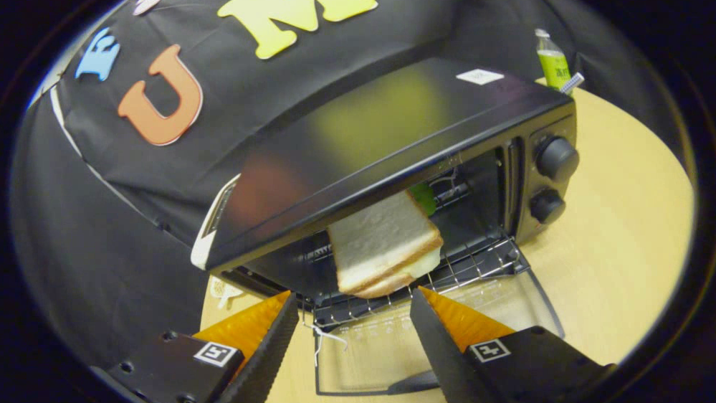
Seen from the camera, the spot at <497, 231> lies at a depth of 23.2 centimeters.
In camera coordinates, the spot at <427, 254> has a depth of 19.2 centimeters.
The spot at <464, 348> lies at roughly 7.2 centimeters from the camera.
The distance of the spot at <539, 150> from the spot at <497, 231> is about 13.3 centimeters.
Measured from the camera, the spot at <456, 154> is 12.6 centimeters away.
The actual distance between the spot at <492, 343> and the spot at <427, 254> is close to 13.1 centimeters.
Of the two, the spot at <324, 221> and the spot at <492, 343>, the farther is the spot at <324, 221>.
